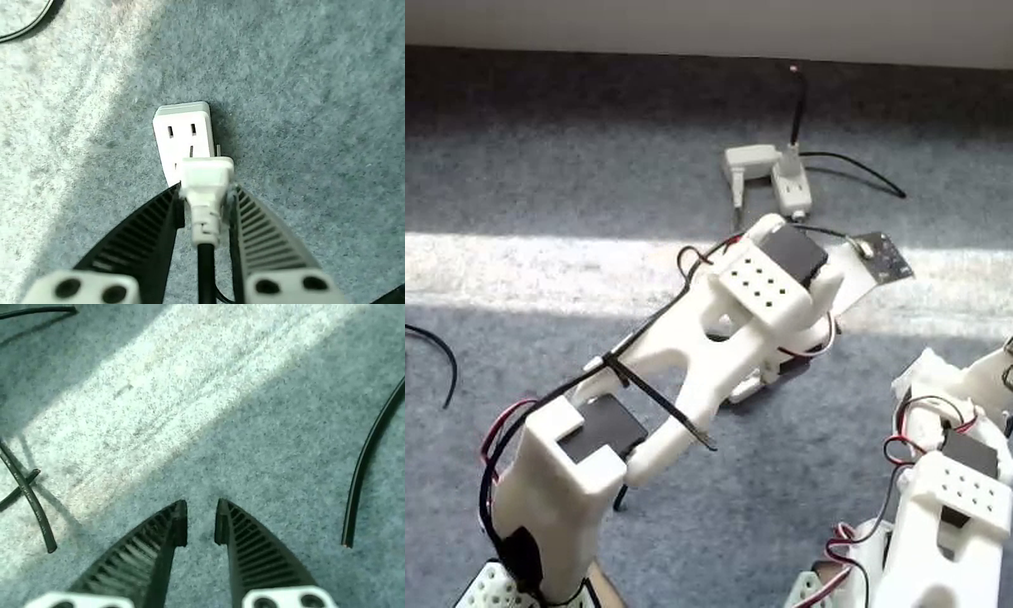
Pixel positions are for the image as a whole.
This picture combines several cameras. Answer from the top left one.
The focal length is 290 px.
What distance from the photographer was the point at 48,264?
224mm

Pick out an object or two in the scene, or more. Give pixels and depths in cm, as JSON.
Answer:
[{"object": "plug", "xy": [205, 180], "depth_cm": 12.3}]

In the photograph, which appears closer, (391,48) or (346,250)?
(391,48)

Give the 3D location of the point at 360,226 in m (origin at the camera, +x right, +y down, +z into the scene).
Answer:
(0.110, 0.052, 0.200)

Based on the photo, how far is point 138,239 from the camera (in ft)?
0.310

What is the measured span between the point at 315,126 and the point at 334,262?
114mm

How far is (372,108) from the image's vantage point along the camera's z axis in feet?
0.531

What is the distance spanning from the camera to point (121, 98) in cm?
16.2

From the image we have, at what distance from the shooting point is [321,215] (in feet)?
0.645

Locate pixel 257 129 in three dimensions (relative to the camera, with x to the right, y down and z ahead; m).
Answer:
(0.033, -0.014, 0.169)

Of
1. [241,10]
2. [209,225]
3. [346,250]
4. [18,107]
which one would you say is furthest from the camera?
[346,250]

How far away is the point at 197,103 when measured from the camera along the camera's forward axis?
159mm

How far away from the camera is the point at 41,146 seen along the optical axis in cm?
17.7

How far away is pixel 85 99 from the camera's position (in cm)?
16.4

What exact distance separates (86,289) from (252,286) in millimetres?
41

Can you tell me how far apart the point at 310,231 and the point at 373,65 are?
115 millimetres

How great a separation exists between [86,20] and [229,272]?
195mm

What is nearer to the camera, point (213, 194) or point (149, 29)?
point (213, 194)
